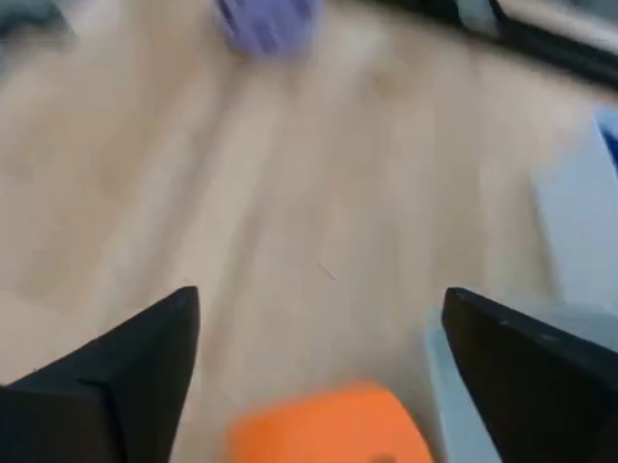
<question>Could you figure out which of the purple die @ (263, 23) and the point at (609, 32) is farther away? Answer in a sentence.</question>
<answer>Of the pair the purple die @ (263, 23) and the point at (609, 32), the one farther out is the point at (609, 32).</answer>
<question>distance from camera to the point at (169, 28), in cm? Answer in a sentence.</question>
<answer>The distance between the lens and the point at (169, 28) is 37.9 centimeters.</answer>
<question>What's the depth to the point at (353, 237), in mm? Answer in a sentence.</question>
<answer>From the viewpoint of this photo, the point at (353, 237) is 315 millimeters away.</answer>
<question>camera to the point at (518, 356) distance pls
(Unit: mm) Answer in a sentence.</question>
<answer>The camera sees the point at (518, 356) at a depth of 80 millimeters.</answer>
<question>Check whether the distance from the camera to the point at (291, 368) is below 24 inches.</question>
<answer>Yes.</answer>
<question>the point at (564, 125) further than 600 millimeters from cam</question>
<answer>No.</answer>
